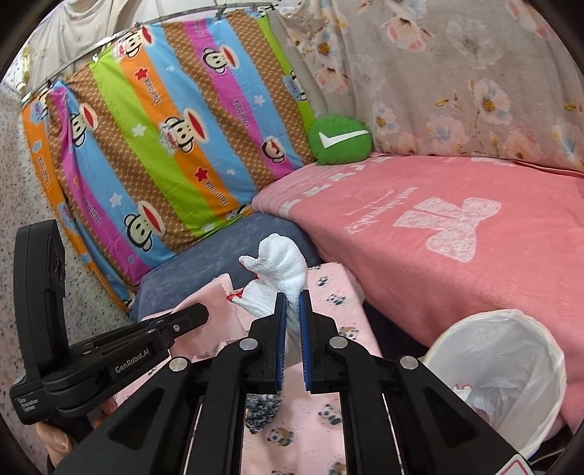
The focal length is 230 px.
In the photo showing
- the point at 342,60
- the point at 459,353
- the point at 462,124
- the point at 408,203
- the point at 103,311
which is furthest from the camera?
the point at 342,60

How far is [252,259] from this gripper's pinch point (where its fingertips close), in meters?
0.038

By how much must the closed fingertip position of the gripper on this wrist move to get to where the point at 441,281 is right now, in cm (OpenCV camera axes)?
(25.3, 2.5, 19.8)

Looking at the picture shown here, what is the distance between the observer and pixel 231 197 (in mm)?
1039

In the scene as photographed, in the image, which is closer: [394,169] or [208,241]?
[394,169]

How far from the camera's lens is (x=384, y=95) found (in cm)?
79.9

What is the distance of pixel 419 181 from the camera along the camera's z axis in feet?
2.075

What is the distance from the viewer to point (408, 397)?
50mm

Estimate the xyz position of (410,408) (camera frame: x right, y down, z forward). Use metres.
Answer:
(0.034, 0.047, 0.046)

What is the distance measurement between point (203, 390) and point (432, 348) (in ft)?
0.959

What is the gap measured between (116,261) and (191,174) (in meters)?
0.523

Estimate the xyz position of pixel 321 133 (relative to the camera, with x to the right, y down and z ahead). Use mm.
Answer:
(152, -612, 1115)

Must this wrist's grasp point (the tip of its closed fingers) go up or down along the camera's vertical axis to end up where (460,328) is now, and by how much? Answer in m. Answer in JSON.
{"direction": "down", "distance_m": 0.081}

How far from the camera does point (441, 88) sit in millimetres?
559

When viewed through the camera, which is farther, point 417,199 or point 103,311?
point 103,311

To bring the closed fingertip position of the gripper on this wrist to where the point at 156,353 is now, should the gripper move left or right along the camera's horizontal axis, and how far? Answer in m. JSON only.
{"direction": "left", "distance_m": 0.074}

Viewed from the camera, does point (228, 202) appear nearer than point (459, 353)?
No

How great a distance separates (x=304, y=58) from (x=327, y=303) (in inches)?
47.72

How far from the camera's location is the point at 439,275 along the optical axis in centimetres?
32.9

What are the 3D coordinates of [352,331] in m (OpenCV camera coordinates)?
(0.095, 0.139, 0.342)

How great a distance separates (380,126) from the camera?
3.120 feet

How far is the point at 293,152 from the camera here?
1.142 metres

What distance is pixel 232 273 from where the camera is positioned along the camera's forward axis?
2.398 feet

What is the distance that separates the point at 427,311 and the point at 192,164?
990 mm

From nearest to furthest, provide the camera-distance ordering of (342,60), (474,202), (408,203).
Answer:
(474,202)
(408,203)
(342,60)

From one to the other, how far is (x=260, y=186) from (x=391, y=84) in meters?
0.806

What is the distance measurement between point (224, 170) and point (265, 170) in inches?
8.50
